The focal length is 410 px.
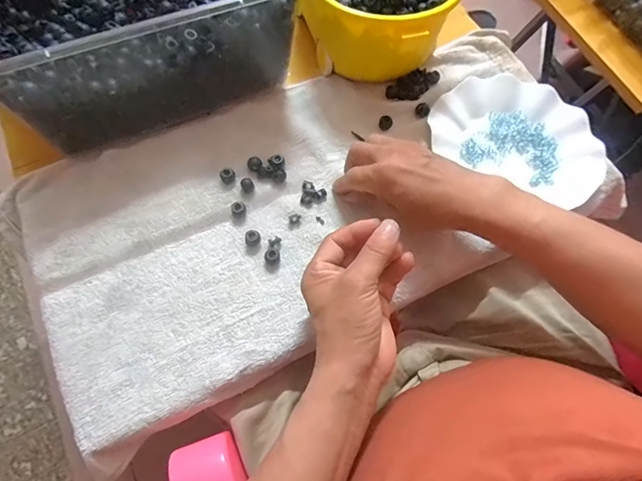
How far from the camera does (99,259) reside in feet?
1.268

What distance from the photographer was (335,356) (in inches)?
11.32

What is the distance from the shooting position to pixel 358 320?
0.957 feet

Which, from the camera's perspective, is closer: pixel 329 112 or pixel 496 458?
pixel 496 458

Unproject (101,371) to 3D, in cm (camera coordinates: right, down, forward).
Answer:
(-18.7, 11.2, 34.6)

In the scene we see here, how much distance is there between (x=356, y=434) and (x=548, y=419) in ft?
0.421

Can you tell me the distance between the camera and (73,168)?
16.60 inches

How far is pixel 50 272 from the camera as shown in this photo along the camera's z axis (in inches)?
14.85

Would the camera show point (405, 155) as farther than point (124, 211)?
No

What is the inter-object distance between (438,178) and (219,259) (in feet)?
0.714

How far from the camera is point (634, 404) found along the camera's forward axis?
29.7cm

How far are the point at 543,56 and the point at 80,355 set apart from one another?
1.275 m

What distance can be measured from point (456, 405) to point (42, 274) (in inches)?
14.74

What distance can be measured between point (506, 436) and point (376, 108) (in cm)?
35.8

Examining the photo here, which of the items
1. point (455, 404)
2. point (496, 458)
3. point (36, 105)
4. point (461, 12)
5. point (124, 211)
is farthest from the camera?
point (461, 12)

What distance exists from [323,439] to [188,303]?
0.176 m

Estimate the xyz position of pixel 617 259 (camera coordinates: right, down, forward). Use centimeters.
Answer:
(23.3, 1.5, 31.8)

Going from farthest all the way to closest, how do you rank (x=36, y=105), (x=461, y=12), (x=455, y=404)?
(x=461, y=12), (x=36, y=105), (x=455, y=404)

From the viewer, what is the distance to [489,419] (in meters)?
0.275

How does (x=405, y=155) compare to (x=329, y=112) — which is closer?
(x=405, y=155)

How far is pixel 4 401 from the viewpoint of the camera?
78.8 cm

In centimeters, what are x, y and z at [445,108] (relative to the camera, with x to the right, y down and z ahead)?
(14.1, -15.1, 46.2)

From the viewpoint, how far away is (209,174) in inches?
16.99
